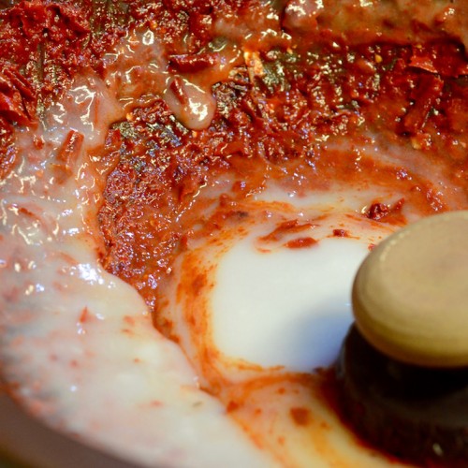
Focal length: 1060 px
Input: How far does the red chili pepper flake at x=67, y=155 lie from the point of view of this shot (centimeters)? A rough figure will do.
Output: 28 cm
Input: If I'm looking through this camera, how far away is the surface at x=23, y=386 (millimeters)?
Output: 223 mm
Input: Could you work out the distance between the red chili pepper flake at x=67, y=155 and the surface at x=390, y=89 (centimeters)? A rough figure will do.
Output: 9 cm
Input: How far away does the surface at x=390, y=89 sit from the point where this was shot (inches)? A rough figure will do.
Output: 12 in
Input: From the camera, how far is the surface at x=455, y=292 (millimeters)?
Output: 212 mm
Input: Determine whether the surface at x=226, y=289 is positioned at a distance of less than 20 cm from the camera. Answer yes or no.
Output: No
